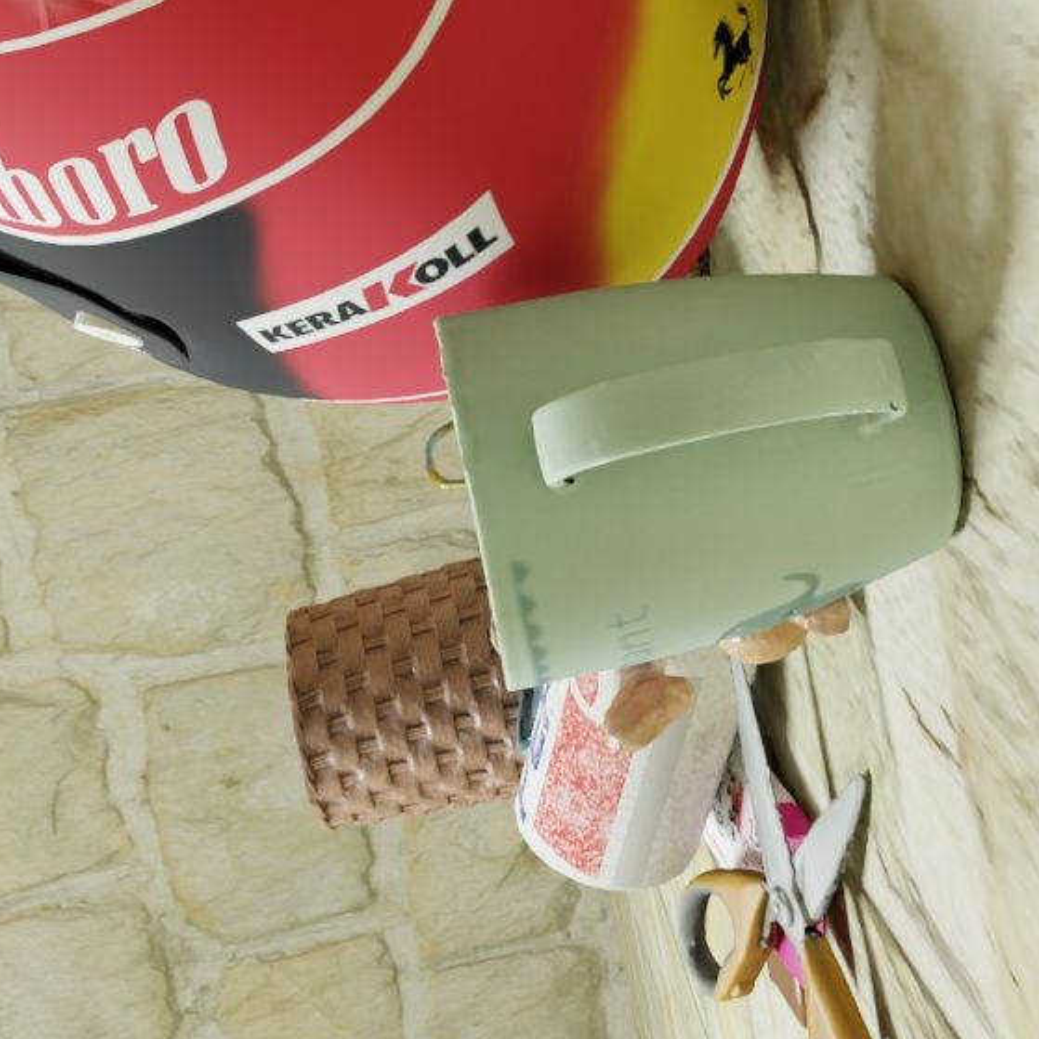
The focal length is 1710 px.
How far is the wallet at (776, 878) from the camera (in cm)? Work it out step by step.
Opposite edges: (747, 690), (786, 1000)
Actual size ≈ 13.6 cm
Apparent size = √((786 − 747)² + (1000 − 690)²) = 312 px
Depth = focal length × actual size / apparent size = 1710 × 13.6 / 312 = 74.5 cm
